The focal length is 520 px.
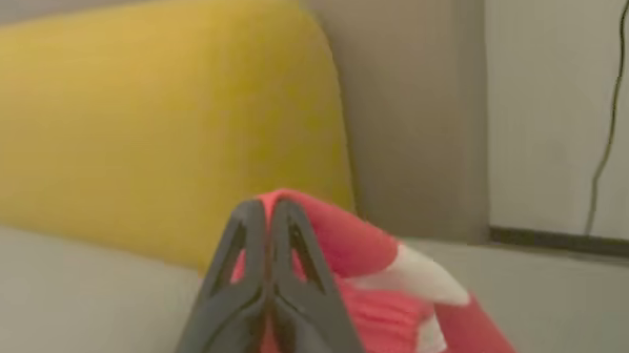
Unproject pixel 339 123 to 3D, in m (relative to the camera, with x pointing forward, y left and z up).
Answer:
(0.870, -0.040, 0.089)

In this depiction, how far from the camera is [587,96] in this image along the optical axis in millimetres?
938

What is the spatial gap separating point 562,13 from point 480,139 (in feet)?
0.812

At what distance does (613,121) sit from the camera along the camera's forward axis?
0.940 metres

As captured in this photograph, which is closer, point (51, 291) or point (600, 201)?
point (51, 291)

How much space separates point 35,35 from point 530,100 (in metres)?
0.888

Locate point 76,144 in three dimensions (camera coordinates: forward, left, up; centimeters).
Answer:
(80.7, 38.9, 5.3)

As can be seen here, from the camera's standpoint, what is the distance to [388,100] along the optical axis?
2.897 ft

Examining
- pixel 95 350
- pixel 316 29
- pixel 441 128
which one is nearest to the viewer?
pixel 95 350

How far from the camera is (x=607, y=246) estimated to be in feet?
3.496

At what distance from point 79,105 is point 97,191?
6.17 inches

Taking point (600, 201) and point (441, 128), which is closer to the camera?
point (441, 128)

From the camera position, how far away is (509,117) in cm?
101.8

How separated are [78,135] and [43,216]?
275 mm

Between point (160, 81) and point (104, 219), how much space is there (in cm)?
31.9

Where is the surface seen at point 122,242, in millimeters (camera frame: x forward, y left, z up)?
(870, 335, -115)

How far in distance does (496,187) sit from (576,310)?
63.7cm

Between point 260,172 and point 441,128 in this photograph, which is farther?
point 441,128

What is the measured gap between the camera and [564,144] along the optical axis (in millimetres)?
1000

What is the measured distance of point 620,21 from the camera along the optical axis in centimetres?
85.8

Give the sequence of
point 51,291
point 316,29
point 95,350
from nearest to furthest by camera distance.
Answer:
point 95,350
point 51,291
point 316,29

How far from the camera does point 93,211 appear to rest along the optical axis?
2.856 ft

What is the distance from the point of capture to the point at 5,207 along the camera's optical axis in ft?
3.358
